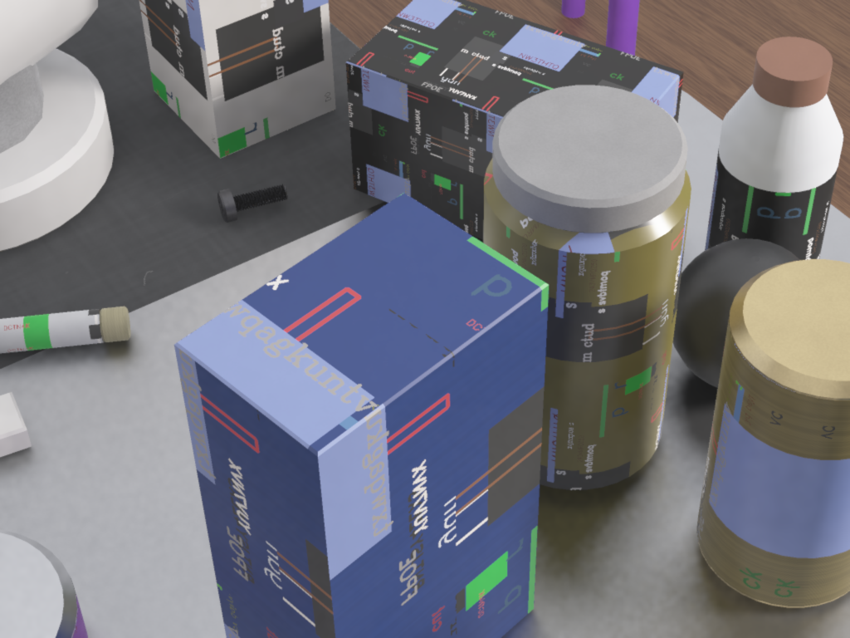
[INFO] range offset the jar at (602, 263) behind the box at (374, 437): 0.10 meters.
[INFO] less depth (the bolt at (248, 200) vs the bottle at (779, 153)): The bottle.
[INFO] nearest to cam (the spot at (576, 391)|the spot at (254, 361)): The spot at (254, 361).
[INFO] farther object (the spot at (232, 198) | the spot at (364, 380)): The spot at (232, 198).
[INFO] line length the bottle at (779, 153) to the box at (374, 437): 0.27 meters.
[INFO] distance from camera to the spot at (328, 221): 0.78 meters.
